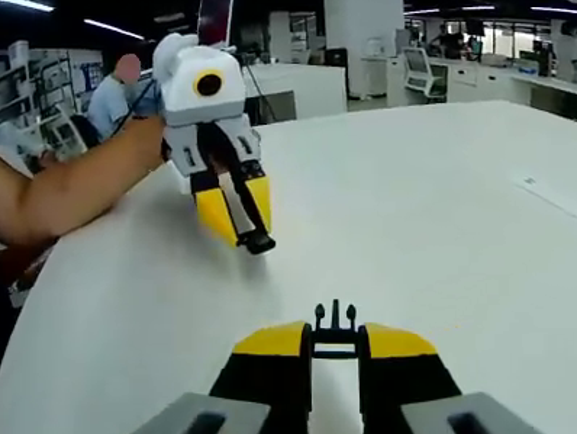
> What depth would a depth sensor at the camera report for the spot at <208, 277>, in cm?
25.1
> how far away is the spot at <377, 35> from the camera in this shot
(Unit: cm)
418.1
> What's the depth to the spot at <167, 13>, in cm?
466.3
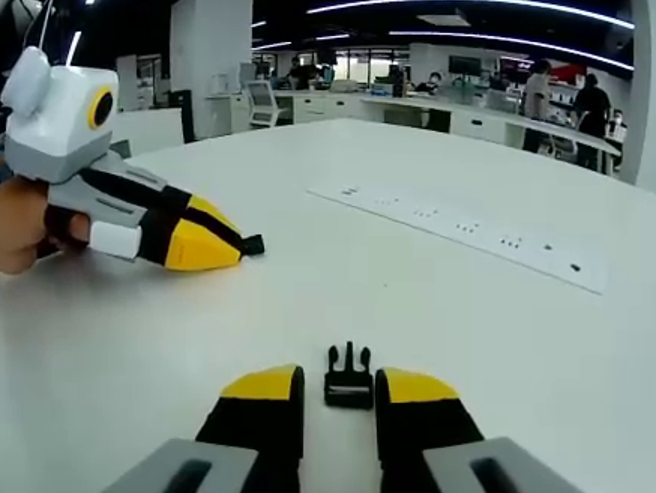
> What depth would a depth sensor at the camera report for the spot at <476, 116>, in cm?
194.5
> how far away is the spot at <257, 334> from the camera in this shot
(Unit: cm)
15.3
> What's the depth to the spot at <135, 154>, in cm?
173.3
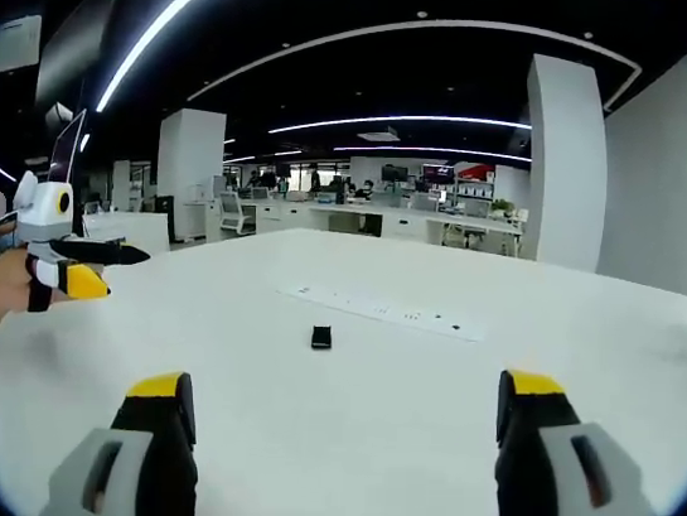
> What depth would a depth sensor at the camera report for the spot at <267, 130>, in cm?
504.8
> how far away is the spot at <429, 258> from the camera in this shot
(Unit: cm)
72.5
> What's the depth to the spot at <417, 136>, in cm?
482.7
